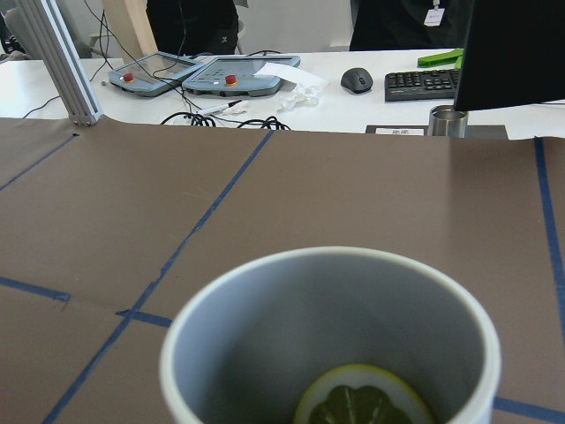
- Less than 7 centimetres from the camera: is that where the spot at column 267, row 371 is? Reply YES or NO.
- NO
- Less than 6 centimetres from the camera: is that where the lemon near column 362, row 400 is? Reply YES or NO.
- NO
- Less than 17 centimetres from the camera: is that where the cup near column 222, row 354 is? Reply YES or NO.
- YES
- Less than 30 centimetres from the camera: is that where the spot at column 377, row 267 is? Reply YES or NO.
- YES
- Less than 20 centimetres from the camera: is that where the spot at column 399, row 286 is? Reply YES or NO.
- YES
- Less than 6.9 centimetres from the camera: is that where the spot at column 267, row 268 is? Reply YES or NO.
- NO
